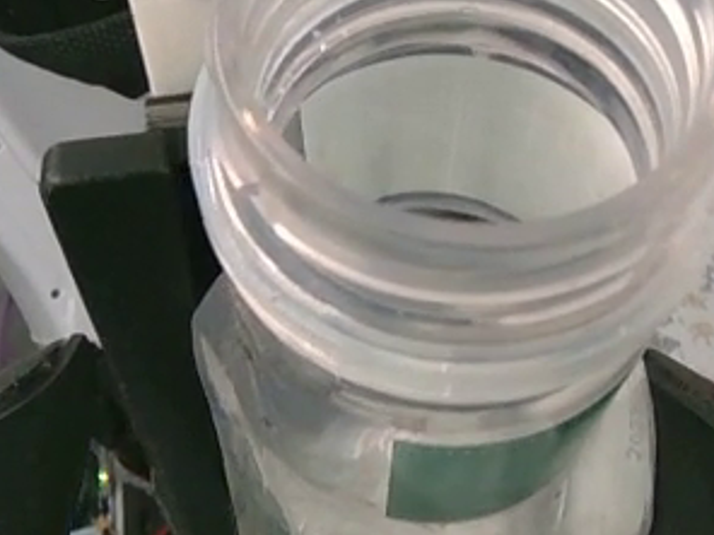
Measure the straight-line distance from pixel x=170, y=290 to pixel x=54, y=271. In mm, please.
Answer:
419
How much distance separates the camera from pixel x=174, y=326? In mm, please.
Answer:
167
Please estimate how far pixel x=13, y=287 lies from pixel x=47, y=285. In mm, please.
Answer:
23
Pixel x=703, y=519 or pixel x=47, y=285: which one is nearer the camera?
Answer:
pixel x=703, y=519
how far pixel x=712, y=507 from pixel x=174, y=326
In mm, please.
Answer:
95
